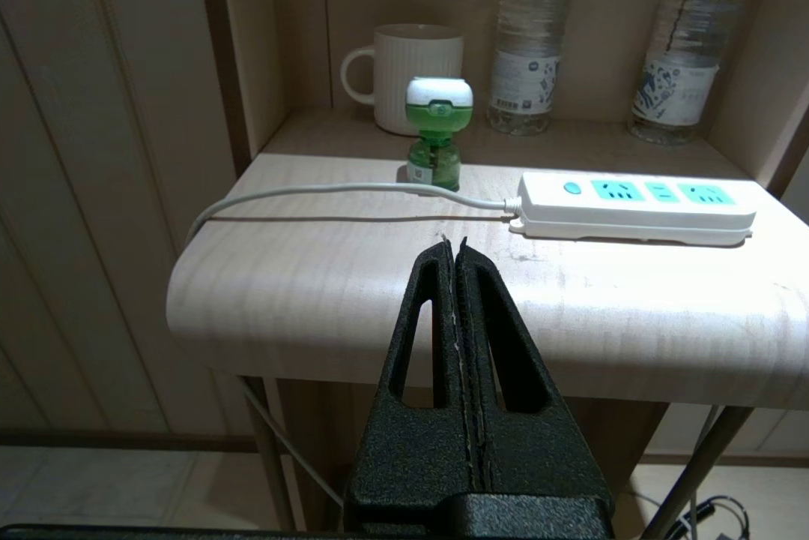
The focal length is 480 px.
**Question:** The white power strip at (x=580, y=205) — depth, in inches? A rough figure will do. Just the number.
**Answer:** 12

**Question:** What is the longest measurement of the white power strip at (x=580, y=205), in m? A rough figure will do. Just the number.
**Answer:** 0.15

